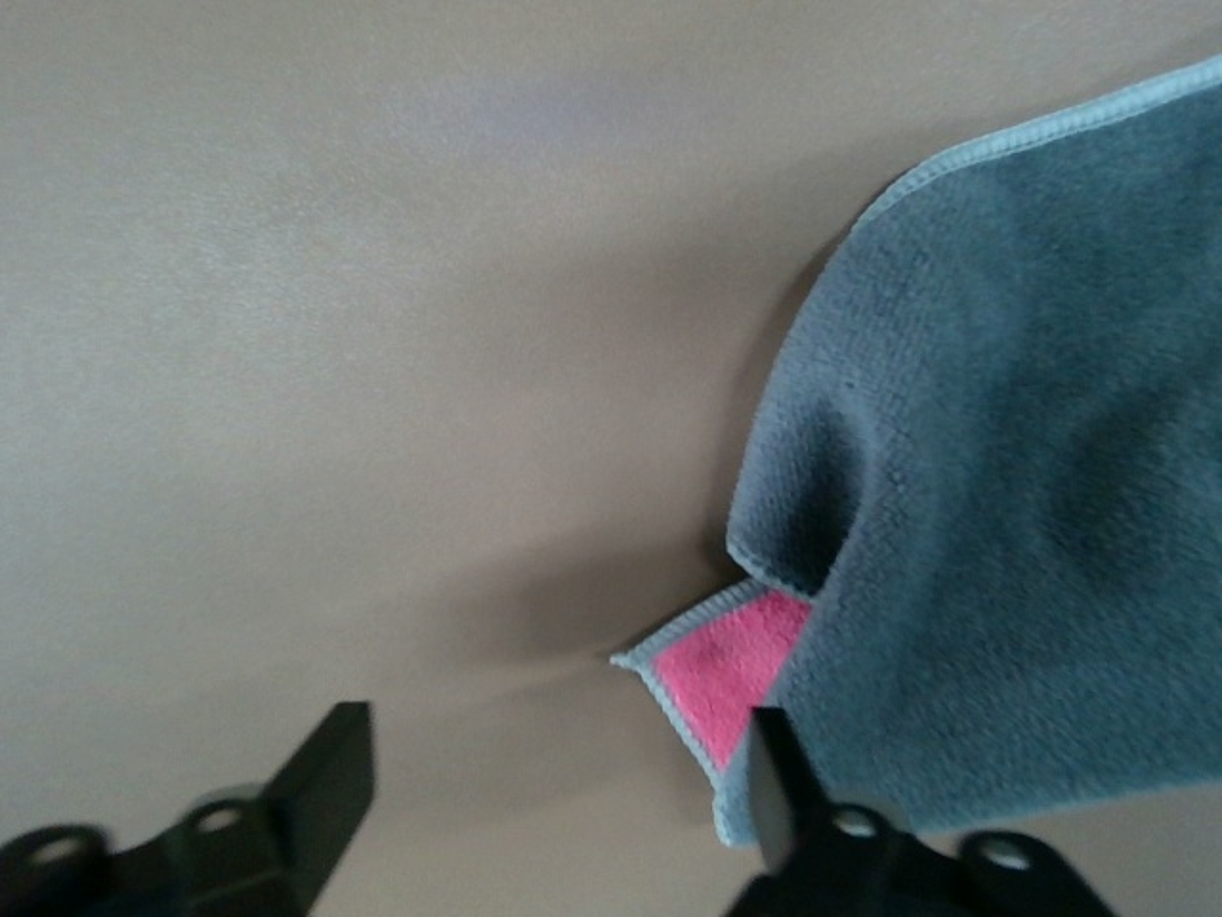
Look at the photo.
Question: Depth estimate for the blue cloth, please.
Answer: Roughly 156 millimetres.

